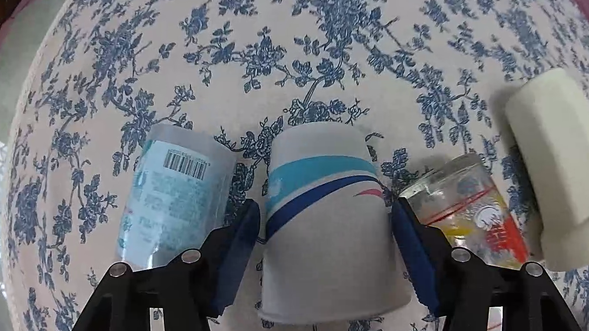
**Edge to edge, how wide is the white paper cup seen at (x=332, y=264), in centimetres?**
5.2 centimetres.

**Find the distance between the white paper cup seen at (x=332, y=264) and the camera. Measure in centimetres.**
8.7 centimetres.

